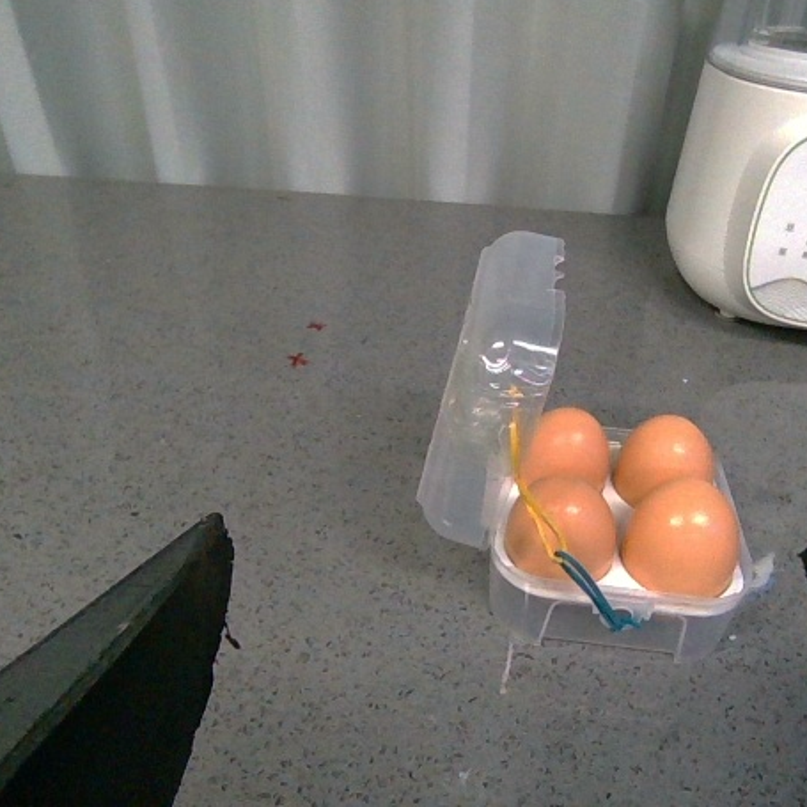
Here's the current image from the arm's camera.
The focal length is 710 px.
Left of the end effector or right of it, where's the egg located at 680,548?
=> Right.
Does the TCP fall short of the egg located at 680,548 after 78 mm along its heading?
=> Yep.
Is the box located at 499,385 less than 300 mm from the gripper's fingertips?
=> Yep.
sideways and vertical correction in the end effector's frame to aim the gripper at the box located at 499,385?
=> The in-plane displacement from the gripper axis to the box located at 499,385 amounts to 5 mm to the right and 44 mm down.
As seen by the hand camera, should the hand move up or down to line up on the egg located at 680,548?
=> Go down to aim at the egg located at 680,548.
